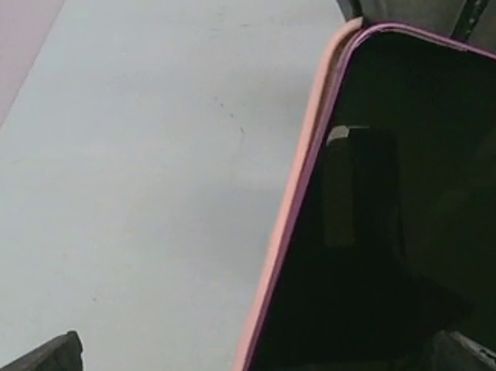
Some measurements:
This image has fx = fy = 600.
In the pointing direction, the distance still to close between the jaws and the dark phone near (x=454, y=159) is 3.3 centimetres.
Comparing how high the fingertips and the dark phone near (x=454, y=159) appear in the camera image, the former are lower.
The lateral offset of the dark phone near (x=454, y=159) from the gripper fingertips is 4.9 centimetres right.
